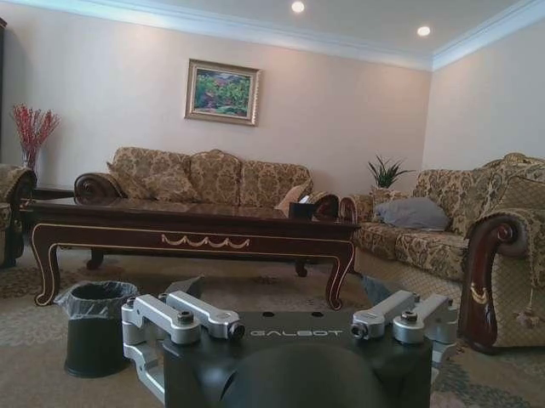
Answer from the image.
1. Where in the image can you see the bin? Write absent for anything that's not in the picture.
(x=95, y=327)
2. Range to pixel (x=221, y=127)?
3.78 m
3. Where in the image can you see any table? Write absent for anything that's not in the picture.
(x=187, y=230)
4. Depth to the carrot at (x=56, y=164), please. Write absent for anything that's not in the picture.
absent
